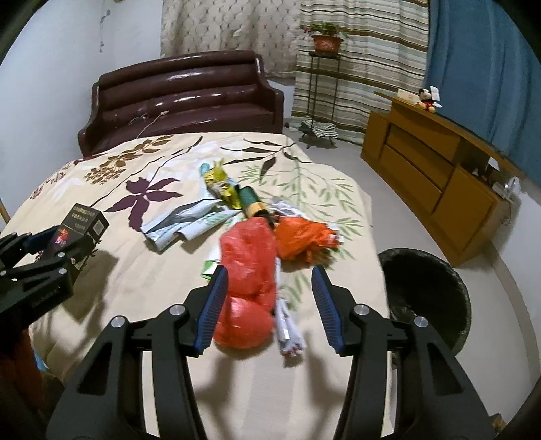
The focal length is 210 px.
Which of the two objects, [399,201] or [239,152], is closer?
[239,152]

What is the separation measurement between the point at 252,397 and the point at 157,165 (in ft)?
1.28

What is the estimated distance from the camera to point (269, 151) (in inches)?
17.16

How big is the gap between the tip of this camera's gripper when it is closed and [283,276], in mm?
64

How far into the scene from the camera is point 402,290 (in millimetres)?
382

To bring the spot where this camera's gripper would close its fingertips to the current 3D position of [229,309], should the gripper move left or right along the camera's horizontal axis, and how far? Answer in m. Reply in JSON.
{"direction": "left", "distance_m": 0.028}

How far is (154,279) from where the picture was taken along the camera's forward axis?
0.583ft

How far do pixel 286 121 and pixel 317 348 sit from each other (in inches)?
101.69

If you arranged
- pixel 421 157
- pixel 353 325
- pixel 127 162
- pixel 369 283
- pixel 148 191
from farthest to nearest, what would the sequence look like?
1. pixel 421 157
2. pixel 127 162
3. pixel 148 191
4. pixel 369 283
5. pixel 353 325

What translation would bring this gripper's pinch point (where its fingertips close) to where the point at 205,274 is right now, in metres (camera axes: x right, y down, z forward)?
(-0.054, 0.009, 0.031)

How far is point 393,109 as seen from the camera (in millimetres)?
1191

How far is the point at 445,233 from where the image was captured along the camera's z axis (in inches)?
36.59

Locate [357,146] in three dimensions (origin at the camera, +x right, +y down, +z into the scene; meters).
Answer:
(0.978, -0.813, 2.098)

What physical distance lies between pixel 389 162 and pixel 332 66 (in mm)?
1115

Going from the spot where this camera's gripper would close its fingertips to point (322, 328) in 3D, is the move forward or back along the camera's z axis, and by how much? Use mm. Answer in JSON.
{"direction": "forward", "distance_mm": 21}

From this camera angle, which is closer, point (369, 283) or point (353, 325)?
point (353, 325)

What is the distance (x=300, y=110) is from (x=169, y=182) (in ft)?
7.34

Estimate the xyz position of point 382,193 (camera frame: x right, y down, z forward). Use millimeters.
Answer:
(836, -188, 1395)

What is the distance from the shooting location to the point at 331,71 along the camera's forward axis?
162.7 cm

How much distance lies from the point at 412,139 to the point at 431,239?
68.4 centimetres

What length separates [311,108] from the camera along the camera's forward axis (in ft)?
6.46

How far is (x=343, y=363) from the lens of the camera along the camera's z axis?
0.413 feet

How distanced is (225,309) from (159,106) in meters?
2.16

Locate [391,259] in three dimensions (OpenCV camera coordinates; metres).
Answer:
(0.239, 0.080, 0.357)

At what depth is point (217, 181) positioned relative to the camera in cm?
27.1

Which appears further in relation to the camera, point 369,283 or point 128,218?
point 128,218

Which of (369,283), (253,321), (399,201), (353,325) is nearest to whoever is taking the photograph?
(353,325)
